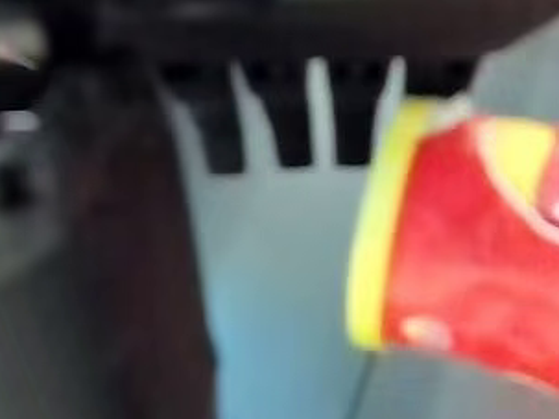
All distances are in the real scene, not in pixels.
Straight-line distance, the point at (30, 96) to the point at (491, 248): 88 millimetres.
The point at (493, 6) is at a depth of 53 millimetres.
The estimated distance from the point at (513, 281) to the point at (26, 93) is 92 millimetres.
In camera coordinates, the point at (513, 281) has a depth of 110 millimetres.
In this image, the depth of the point at (491, 248) is roughly 112 millimetres.
Of the point at (379, 218) and the point at (30, 96), the one sitting further away is the point at (379, 218).
